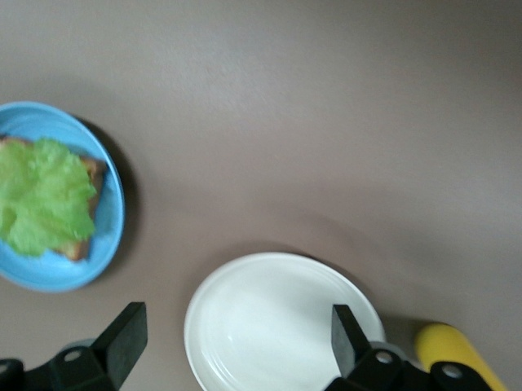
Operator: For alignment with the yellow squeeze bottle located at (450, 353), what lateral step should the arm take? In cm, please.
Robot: 17.5 to the right
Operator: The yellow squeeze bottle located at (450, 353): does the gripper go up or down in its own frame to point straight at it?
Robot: down
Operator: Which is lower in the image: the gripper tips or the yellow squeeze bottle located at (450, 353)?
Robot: the yellow squeeze bottle located at (450, 353)
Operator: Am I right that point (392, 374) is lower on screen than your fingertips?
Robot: yes
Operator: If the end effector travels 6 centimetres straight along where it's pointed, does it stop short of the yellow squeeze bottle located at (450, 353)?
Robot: yes
